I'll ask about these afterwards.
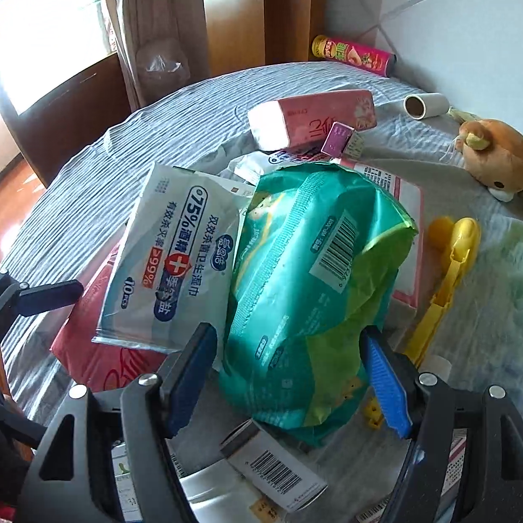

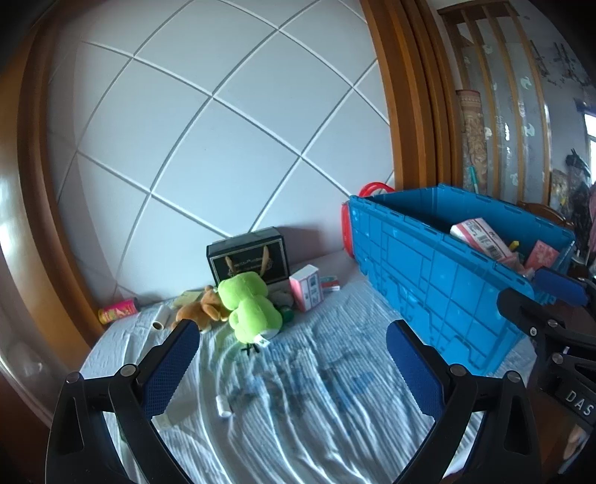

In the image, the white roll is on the left.
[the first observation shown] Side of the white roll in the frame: right.
